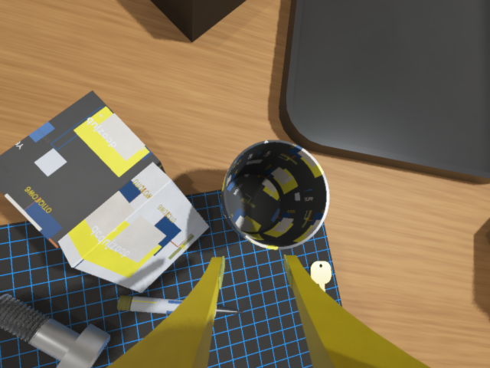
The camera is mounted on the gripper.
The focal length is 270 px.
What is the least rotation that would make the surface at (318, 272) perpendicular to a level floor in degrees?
roughly 90 deg
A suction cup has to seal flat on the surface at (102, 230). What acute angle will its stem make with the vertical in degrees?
roughly 34 deg
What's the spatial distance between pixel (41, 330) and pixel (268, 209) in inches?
roughly 8.0 inches
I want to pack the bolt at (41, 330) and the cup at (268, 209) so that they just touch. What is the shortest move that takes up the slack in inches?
roughly 5.0 inches
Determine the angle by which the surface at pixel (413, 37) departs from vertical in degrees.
roughly 90 deg
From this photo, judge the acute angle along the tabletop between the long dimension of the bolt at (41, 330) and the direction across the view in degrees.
roughly 32 deg
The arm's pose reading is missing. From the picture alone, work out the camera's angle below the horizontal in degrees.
roughly 76 deg
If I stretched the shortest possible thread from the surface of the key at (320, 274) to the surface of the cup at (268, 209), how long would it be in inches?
roughly 2.2 inches
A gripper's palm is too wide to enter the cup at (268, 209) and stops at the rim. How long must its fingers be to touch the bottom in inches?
roughly 3.2 inches
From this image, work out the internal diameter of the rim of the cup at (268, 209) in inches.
roughly 2.9 inches
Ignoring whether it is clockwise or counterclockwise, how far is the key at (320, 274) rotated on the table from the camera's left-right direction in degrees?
roughly 90 deg
